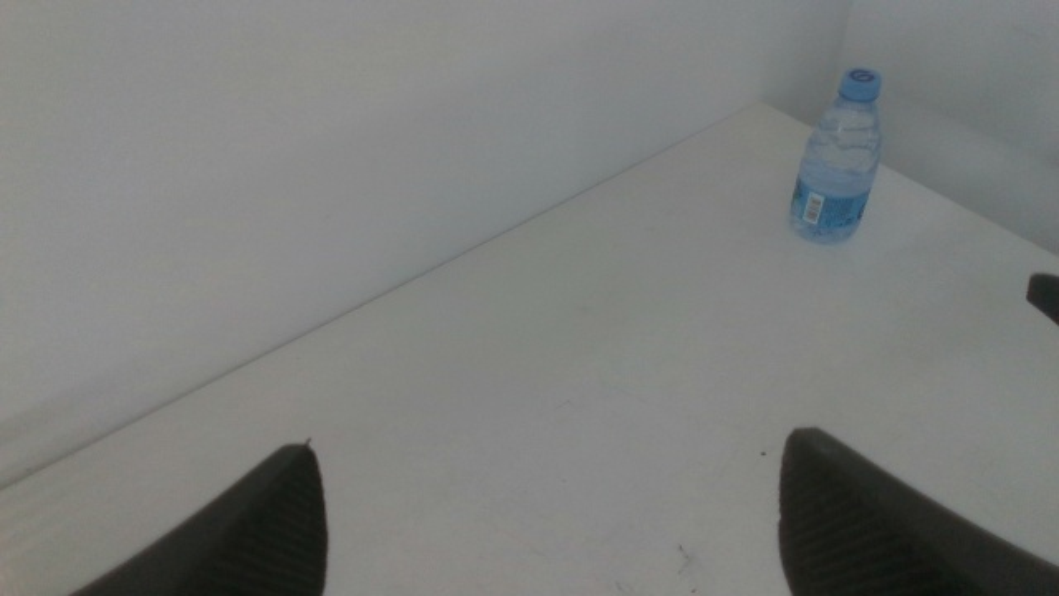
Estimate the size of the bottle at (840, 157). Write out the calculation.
Actual size ~ 15.7 cm
Edges: (820, 239), (863, 69)
Size in pixels = sqrt((863 - 820)**2 + (239 - 69)**2) = 175 px
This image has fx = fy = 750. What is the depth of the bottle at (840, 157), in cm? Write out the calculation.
Depth = focal length * actual size / size in pixels = 750 * 15.7 / 175 = 67.3 cm
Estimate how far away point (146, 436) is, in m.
0.625
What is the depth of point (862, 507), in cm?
9.2
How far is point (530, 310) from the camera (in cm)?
70.6
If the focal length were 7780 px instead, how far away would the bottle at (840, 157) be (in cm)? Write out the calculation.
Depth = focal length * actual size / size in pixels = 7780 * 15.7 / 175 = 698.0 cm
